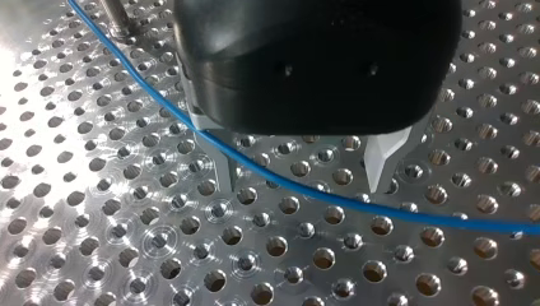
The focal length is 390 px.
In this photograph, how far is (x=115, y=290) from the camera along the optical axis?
0.16m

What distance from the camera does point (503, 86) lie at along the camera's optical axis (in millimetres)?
201

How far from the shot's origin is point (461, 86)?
0.679 feet

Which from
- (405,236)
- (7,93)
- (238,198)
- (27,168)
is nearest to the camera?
(405,236)

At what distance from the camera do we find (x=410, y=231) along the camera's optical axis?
16.2cm

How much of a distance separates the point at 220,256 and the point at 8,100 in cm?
17.2

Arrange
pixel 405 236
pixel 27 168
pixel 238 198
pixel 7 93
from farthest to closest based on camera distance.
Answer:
1. pixel 7 93
2. pixel 27 168
3. pixel 238 198
4. pixel 405 236

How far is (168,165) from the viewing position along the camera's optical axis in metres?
0.19

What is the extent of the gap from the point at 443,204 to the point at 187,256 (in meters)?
0.11

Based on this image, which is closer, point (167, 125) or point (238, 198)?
point (238, 198)

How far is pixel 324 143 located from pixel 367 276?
0.219 feet

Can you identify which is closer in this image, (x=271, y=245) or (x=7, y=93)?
(x=271, y=245)

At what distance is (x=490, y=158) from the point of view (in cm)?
17.7

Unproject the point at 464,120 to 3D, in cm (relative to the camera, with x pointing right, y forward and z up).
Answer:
(9.3, 19.0, 2.2)

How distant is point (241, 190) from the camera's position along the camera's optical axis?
182mm

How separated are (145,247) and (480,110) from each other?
0.17 metres

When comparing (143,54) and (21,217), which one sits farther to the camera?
(143,54)

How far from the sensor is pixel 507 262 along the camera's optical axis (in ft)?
0.50

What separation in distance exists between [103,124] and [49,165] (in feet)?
0.11

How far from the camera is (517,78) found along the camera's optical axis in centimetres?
20.2

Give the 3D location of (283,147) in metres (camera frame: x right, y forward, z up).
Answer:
(0.005, 0.194, 0.009)

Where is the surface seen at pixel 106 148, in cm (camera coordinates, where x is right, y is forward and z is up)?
(-8.8, 20.4, 0.9)

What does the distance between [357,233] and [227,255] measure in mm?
56
